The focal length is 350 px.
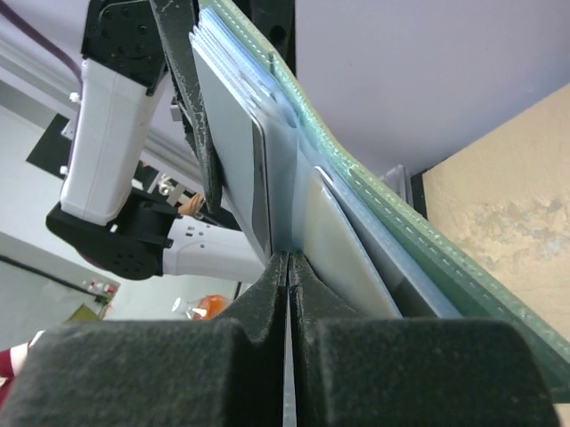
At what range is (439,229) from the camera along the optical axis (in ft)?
1.751

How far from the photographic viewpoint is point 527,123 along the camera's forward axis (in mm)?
494

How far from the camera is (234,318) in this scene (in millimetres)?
77

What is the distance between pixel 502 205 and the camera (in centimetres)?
46.2

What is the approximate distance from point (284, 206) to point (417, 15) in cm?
47.9

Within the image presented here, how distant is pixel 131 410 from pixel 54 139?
4.227 ft

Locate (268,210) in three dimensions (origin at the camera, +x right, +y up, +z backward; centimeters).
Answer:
(-0.8, 0.3, -13.1)

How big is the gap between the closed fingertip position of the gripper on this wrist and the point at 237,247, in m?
0.290

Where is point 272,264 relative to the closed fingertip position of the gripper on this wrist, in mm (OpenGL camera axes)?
(-5, 0, 29)

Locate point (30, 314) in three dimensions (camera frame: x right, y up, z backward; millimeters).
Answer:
(-1800, -666, -2387)

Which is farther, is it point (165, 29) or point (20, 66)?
point (20, 66)

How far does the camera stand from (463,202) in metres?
0.520

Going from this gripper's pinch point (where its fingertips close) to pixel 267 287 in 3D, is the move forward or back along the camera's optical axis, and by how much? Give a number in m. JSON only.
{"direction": "back", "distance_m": 0.051}

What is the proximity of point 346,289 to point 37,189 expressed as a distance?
3.055 meters

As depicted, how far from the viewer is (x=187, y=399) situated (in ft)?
0.098

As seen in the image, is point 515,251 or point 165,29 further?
point 515,251

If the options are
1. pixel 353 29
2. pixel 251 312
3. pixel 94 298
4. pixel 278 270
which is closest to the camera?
pixel 251 312

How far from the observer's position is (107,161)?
334 millimetres

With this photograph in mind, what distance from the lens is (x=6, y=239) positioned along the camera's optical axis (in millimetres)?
2401

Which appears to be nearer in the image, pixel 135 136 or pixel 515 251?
pixel 135 136

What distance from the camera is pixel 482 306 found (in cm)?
7.5

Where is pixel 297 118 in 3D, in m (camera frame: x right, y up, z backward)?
(0.002, 0.032, -0.113)

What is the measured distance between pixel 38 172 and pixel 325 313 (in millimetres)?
3137

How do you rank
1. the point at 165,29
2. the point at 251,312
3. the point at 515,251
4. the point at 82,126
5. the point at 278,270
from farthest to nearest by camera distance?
the point at 515,251, the point at 82,126, the point at 165,29, the point at 278,270, the point at 251,312

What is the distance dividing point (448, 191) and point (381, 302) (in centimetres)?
52.3

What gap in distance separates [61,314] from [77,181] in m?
2.655

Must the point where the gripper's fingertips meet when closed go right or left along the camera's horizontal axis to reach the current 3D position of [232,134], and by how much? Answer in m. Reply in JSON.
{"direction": "left", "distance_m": 0.021}
